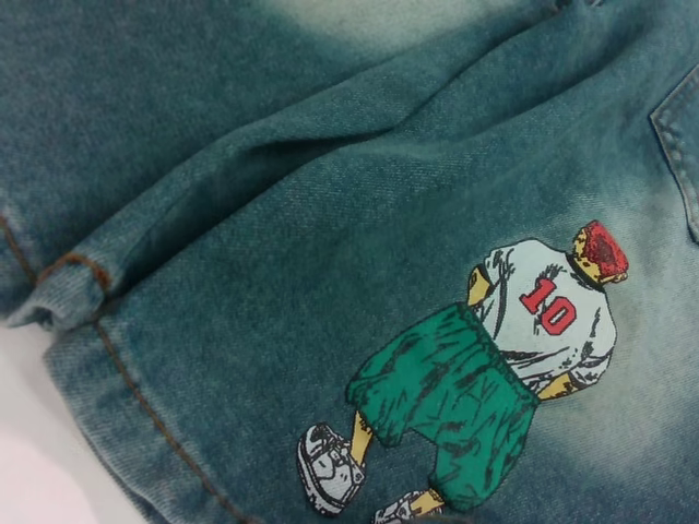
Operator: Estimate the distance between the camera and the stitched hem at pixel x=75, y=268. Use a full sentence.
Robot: The camera is 166 millimetres from the stitched hem at pixel x=75, y=268.
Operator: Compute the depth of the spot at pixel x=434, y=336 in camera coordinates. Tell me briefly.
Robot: Somewhere near 235 millimetres.
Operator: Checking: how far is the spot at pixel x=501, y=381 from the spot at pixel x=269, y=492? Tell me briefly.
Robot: That's roughly 95 millimetres.
